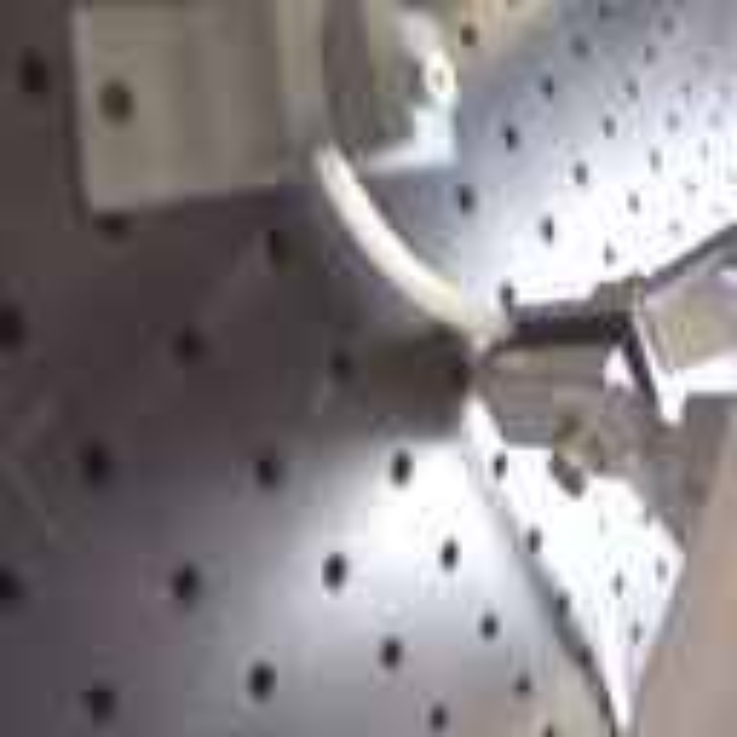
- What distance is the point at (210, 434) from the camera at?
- The camera sees the point at (210, 434) at a depth of 11.4 centimeters.
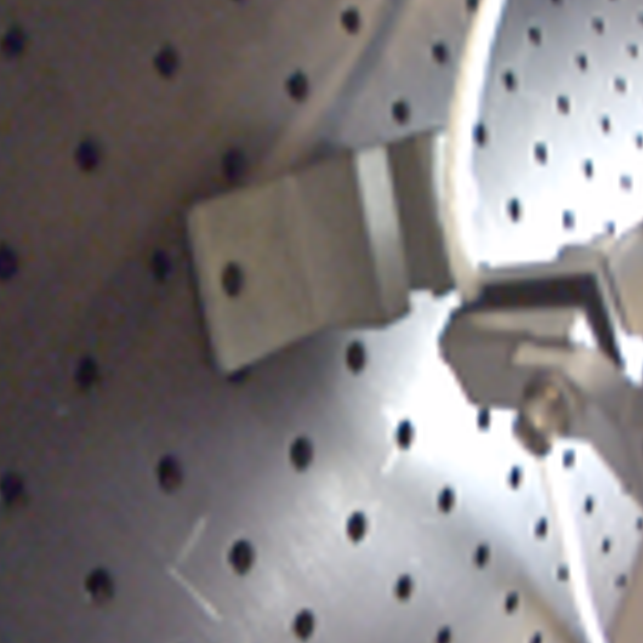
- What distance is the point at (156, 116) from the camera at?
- The camera sees the point at (156, 116) at a depth of 12.6 centimeters.
